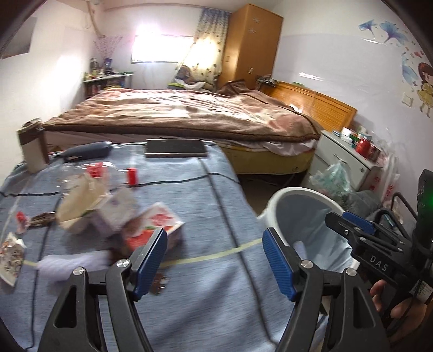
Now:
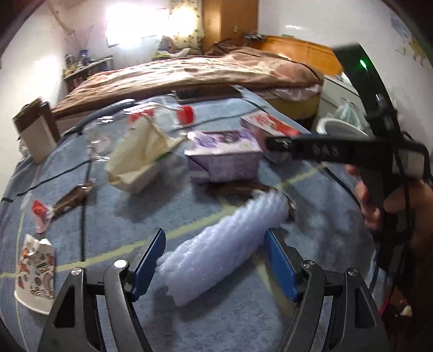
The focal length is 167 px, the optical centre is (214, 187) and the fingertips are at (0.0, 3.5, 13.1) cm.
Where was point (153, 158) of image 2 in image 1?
[83, 215]
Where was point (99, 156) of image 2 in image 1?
[66, 193]
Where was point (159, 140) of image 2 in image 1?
[91, 200]
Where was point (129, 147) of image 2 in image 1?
[72, 200]
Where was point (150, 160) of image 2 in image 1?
[80, 214]
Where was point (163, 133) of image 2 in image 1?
[98, 193]
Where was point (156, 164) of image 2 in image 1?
[83, 218]
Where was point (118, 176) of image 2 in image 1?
[62, 221]
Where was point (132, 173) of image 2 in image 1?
[70, 221]
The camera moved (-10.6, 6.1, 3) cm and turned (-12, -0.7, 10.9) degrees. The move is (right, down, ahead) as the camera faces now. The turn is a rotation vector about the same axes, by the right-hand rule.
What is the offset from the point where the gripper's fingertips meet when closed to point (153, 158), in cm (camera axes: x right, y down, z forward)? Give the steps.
In image 1: (83, 215)
Lens distortion: too large to triangulate
Depth ~ 15.1 cm
Right of the camera ~ -5.8 cm
Down from the camera ~ -2.8 cm
From the fingertips = (right, down, depth) - fingertips = (-5.8, -2.8, 15.1) - (0.0, 3.5, 13.1) = (-5.8, -6.3, 2.0) cm
Would the fingertips close on that exact spot? no
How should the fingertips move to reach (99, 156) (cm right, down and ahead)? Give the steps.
In image 1: (66, 193)
Lens distortion: too large to triangulate
Depth ~ 20.4 cm
Right of the camera ~ -17.2 cm
Down from the camera ~ -4.6 cm
From the fingertips = (right, down, depth) - fingertips = (-17.2, -4.6, 20.4) - (0.0, 3.5, 13.1) = (-17.2, -8.1, 7.3) cm
Would the fingertips close on that exact spot? no
